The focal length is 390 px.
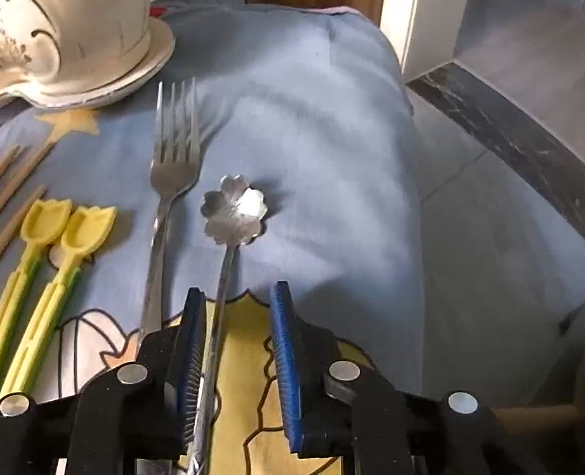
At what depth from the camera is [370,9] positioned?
0.91 metres

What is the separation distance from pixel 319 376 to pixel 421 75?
1.20 metres

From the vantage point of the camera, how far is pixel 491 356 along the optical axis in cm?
63.8

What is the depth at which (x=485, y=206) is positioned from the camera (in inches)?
32.29

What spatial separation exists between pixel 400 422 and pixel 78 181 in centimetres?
17.3

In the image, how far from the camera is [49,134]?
0.613ft

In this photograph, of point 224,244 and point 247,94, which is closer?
point 224,244

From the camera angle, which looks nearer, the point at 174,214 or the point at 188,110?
the point at 174,214

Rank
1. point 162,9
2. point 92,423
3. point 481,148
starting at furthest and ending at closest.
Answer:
point 481,148 → point 162,9 → point 92,423

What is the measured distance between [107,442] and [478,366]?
2.339ft

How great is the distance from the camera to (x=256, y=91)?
204mm

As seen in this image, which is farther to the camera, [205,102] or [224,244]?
[205,102]

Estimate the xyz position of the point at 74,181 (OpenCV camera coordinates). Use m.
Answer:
(-0.106, -0.027, 0.169)

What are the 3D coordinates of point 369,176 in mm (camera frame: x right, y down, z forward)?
(35, -27, 173)

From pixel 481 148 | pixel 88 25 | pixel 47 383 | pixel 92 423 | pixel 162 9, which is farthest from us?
pixel 481 148

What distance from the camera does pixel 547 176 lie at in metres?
0.88

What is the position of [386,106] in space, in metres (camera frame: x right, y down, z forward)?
(0.053, -0.070, 0.201)

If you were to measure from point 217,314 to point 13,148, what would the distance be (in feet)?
0.51

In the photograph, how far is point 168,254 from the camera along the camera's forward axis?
0.492 feet

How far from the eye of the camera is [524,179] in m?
0.87

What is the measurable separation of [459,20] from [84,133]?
122.1 centimetres

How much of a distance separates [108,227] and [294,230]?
0.08 m

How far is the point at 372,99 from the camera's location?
0.20 metres
